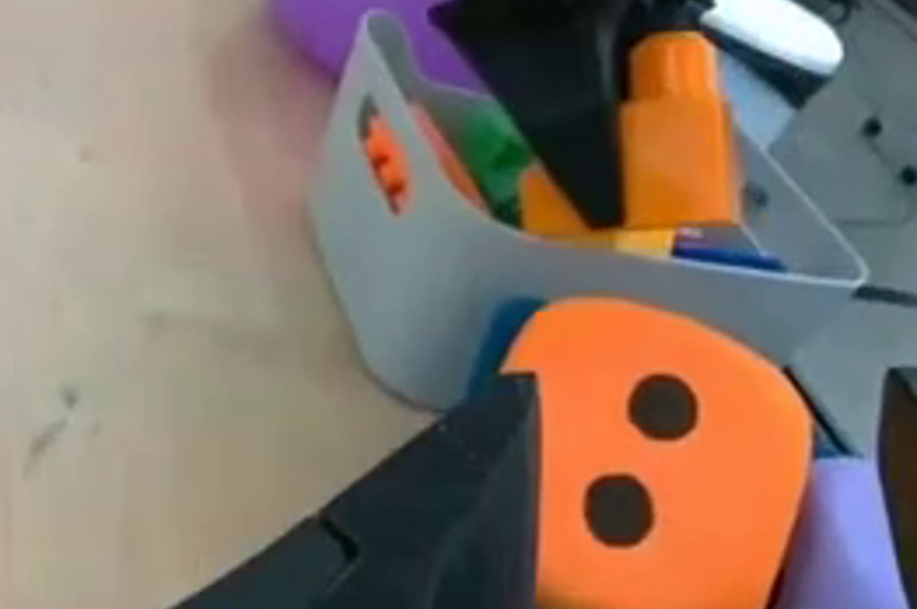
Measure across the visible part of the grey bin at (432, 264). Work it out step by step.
True span ≈ 19.5 cm
Edge pixels: (315, 180), (803, 344)
Span in the image = √((803 - 315)² + (344 - 180)²) = 515 px
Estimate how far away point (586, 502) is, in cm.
26.4
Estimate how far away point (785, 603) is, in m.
0.285
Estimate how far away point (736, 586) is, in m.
0.261
